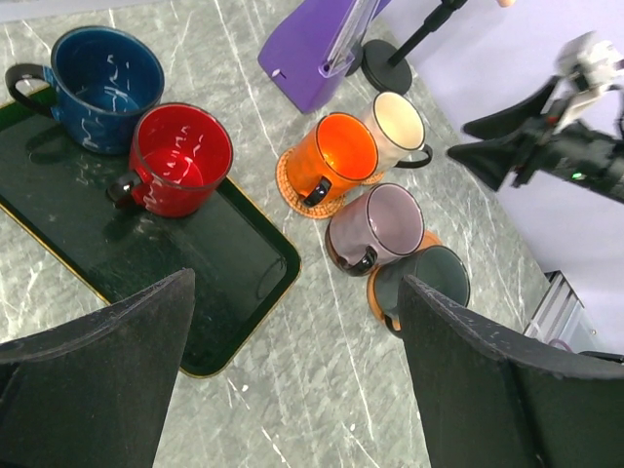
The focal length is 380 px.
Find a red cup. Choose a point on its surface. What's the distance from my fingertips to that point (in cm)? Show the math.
Where the fingertips would meet: at (295, 281), depth ≈ 14.9 cm
Red cup: at (180, 159), depth ≈ 41.5 cm
Ahead = object depth - fingertip depth = 41.5 - 14.9 = 26.6 cm
Right of the fingertips ≈ -13.6 cm
Down from the fingertips ≈ -10.2 cm
Straight-line distance = sqrt(ahead^2 + right^2 + down^2) = sqrt(26.6^2 + (-13.6)^2 + (-10.2)^2) = 31.6 cm
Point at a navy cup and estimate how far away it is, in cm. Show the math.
Location: (102, 77)
Opposite edges: (59, 122), (122, 31)
Size in the image = sqrt((122 - 59)^2 + (122 - 31)^2) = 111 px
Real size ≈ 10.5 cm
Depth = focal length * real size / size in the image = 380 * 10.5 / 111 = 35.9 cm
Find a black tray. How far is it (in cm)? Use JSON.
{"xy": [225, 293], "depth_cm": 41.2}
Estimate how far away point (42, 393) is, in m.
0.07
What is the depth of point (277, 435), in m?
0.40
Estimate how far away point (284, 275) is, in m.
0.45
